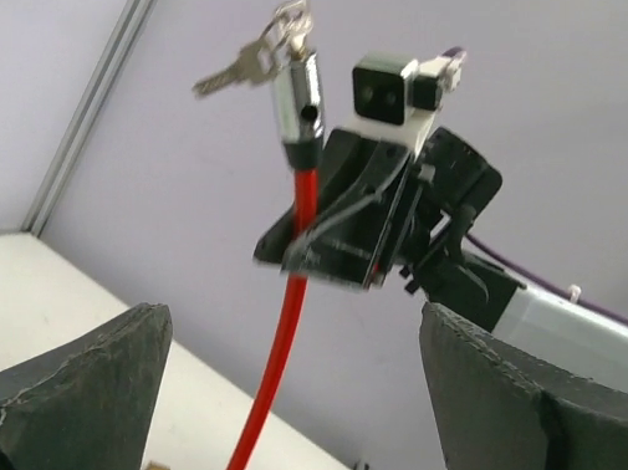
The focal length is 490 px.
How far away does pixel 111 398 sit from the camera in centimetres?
10.2

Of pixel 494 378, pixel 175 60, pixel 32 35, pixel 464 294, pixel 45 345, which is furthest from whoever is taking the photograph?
pixel 175 60

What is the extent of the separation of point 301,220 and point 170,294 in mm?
626

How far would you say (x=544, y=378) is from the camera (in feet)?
0.29

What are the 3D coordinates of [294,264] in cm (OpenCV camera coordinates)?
(-1.1, 1.6, 27.2)

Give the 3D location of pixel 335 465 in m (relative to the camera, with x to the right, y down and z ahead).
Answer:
(0.033, 0.359, 0.744)

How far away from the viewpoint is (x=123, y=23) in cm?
80.7

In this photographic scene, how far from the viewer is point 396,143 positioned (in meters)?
0.33

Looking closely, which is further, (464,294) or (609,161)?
(609,161)

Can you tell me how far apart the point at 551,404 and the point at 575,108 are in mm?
730

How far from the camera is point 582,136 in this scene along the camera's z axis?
2.287ft

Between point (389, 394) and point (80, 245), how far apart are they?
2.007 feet

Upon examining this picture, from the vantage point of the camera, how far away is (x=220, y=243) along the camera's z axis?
825mm

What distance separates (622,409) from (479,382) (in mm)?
32

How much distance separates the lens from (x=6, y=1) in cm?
61.3

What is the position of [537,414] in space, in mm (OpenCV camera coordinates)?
(35, 28, 77)

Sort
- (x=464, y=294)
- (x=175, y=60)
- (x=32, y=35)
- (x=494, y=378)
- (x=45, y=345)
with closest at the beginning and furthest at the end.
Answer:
1. (x=494, y=378)
2. (x=464, y=294)
3. (x=45, y=345)
4. (x=32, y=35)
5. (x=175, y=60)

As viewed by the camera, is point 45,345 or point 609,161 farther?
point 609,161

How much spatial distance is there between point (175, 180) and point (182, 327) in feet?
0.84

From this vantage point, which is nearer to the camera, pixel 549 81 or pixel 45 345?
pixel 45 345

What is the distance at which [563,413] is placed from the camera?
2.77 inches

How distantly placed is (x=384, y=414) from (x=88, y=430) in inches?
30.05

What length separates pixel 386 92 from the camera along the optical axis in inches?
13.11
